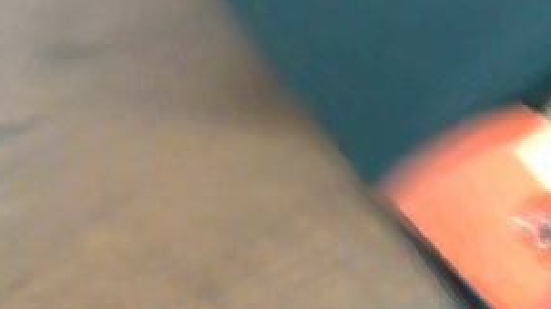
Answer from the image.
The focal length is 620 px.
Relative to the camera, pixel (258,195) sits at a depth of 33.4 centimetres.
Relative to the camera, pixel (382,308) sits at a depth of 30.5 centimetres.
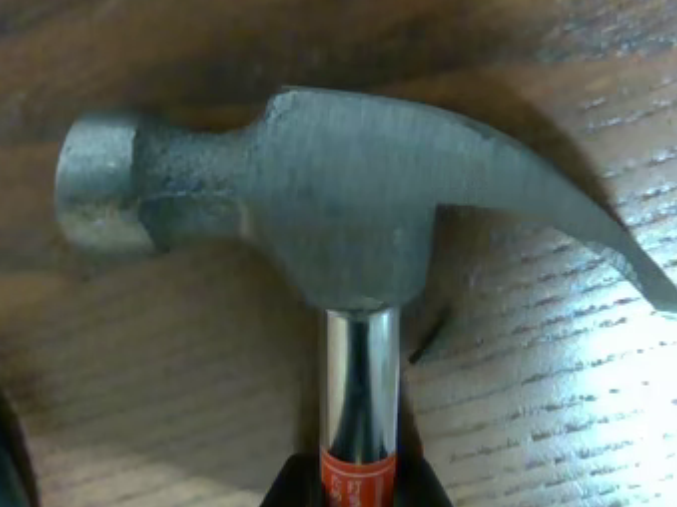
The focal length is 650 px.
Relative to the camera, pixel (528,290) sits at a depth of 8.2 centimetres.
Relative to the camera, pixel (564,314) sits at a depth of 8.3 centimetres.
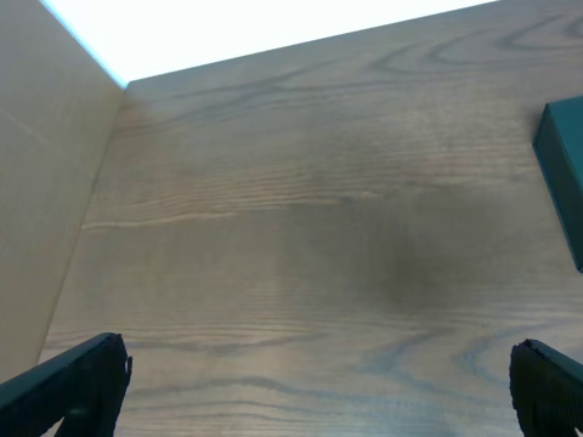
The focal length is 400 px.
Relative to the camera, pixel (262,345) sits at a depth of 49.6 centimetres.
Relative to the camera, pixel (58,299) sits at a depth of 64.1 centimetres.
